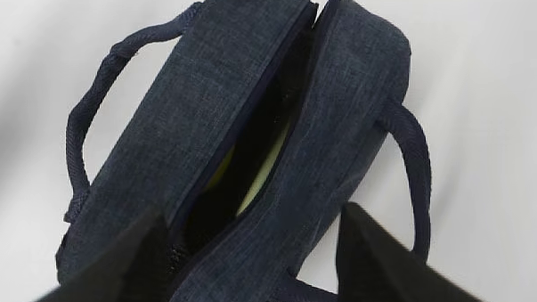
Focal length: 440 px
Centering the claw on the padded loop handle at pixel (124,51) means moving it 8.5 centimetres left and 0.4 centimetres up.
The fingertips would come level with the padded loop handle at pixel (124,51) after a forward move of 21.1 centimetres.
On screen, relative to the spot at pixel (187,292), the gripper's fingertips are higher.
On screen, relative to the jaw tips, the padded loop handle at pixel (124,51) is higher.
